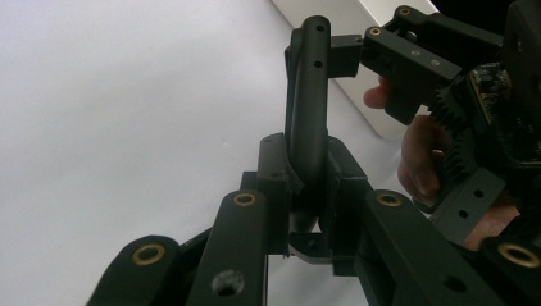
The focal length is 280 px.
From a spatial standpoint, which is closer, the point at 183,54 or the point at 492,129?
the point at 492,129

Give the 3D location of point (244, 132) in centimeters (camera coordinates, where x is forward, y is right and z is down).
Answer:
(28.2, -2.7, -2.1)

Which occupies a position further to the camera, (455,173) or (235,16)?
(235,16)

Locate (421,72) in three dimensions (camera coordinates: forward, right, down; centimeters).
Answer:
(14.2, 7.7, -4.2)

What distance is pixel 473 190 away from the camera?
115mm

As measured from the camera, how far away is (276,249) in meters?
0.083

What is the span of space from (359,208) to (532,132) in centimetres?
9.8

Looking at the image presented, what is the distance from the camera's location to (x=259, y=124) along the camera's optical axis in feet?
0.954

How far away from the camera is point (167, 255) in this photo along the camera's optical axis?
0.058 m

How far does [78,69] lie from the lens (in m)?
0.247

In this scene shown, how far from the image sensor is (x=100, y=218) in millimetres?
219

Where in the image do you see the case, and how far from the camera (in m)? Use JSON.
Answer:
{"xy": [309, 96], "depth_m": 0.101}

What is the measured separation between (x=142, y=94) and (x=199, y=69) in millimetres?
62

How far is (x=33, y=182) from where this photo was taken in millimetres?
211

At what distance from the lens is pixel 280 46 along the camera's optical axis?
1.084 feet

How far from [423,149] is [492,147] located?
2.02 inches

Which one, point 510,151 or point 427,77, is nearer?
point 510,151

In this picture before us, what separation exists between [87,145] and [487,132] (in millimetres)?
272
